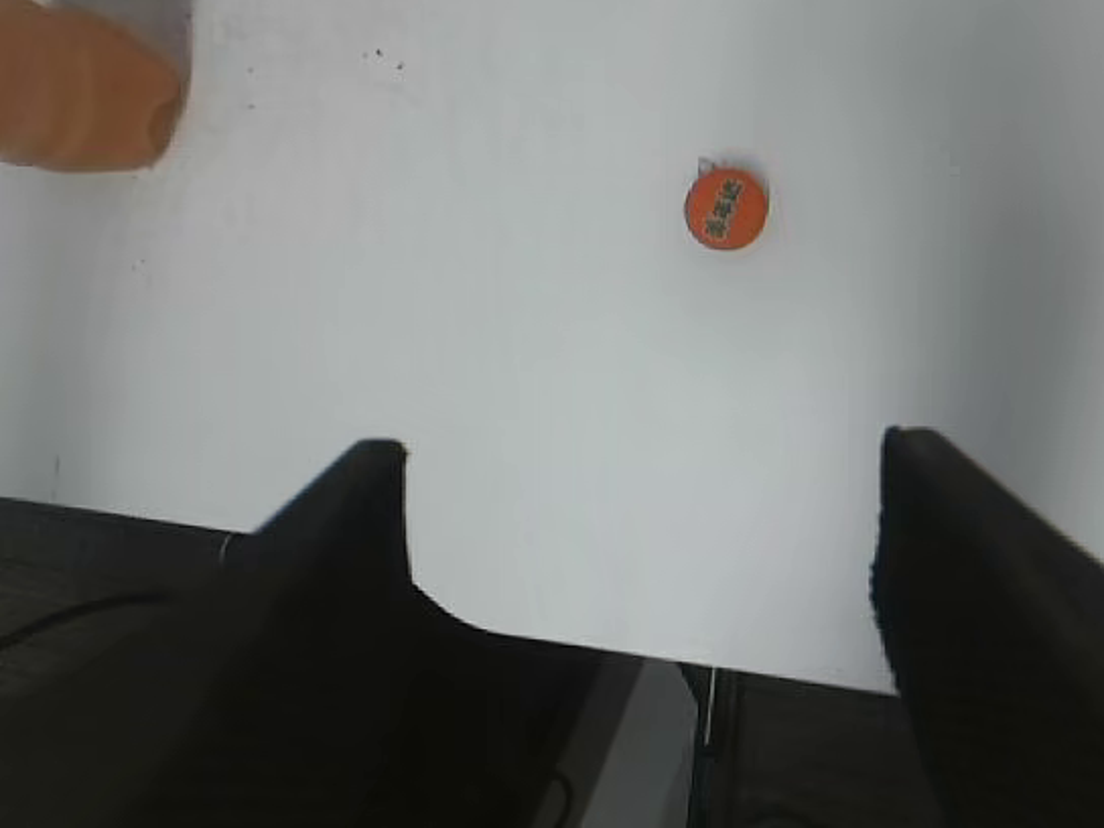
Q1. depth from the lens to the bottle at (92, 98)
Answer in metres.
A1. 0.347 metres.

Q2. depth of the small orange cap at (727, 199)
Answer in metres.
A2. 0.351 metres.

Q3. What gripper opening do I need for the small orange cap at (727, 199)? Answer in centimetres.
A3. 2.9 centimetres.

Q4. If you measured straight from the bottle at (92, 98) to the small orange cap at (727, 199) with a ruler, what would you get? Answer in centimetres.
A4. 22.2 centimetres.

